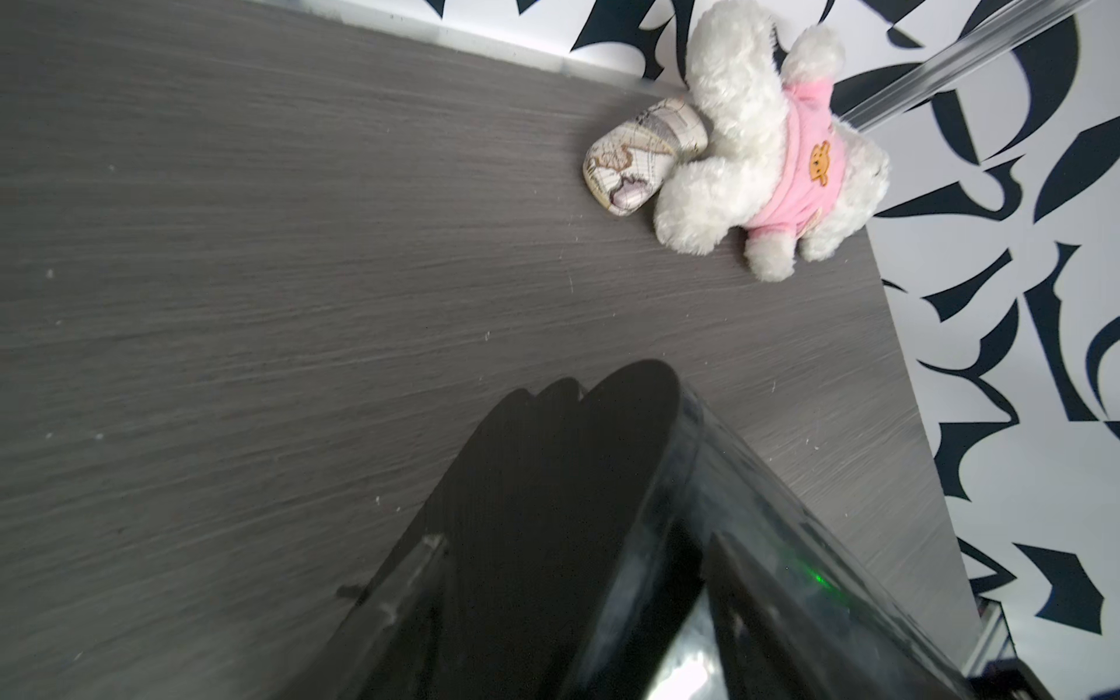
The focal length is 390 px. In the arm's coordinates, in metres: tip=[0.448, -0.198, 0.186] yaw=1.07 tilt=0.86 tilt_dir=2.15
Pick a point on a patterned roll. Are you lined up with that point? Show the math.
Patterned roll: pixel (632, 158)
Spot straight below the gripper: (570, 558)
Error right in the picture: about 0.133 m
Error up in the picture: about 0.248 m
Picture right, in the arm's axes = (cos(yaw), sin(yaw)) = (cos(1.07), sin(1.07)) = (0.480, 0.877)
Picture up, in the arm's axes = (-sin(yaw), cos(yaw)) = (-0.877, 0.480)
Move = error right * picture right + error up * picture up = 0.133 * (0.480, 0.877) + 0.248 * (-0.877, 0.480) = (-0.154, 0.236) m
New position = tip + move = (0.448, -0.198) + (-0.154, 0.236) = (0.294, 0.038) m
Distance to move = sqrt((-0.154)^2 + 0.236^2) = 0.282 m
Lined up (within 0.02 m)? 0.282 >= 0.02, so no
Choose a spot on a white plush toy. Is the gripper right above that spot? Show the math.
White plush toy: pixel (791, 176)
Spot straight below the gripper: (570, 558)
Error right in the picture: about 0.292 m
Error up in the picture: about 0.261 m
Picture right, in the arm's axes = (cos(yaw), sin(yaw)) = (cos(1.07), sin(1.07)) = (0.480, 0.877)
Picture up, in the arm's axes = (-sin(yaw), cos(yaw)) = (-0.877, 0.480)
Move = error right * picture right + error up * picture up = 0.292 * (0.480, 0.877) + 0.261 * (-0.877, 0.480) = (-0.089, 0.381) m
New position = tip + move = (0.448, -0.198) + (-0.089, 0.381) = (0.359, 0.183) m
Distance to move = sqrt((-0.089)^2 + 0.381^2) = 0.391 m
Lined up (within 0.02 m)? 0.391 >= 0.02, so no
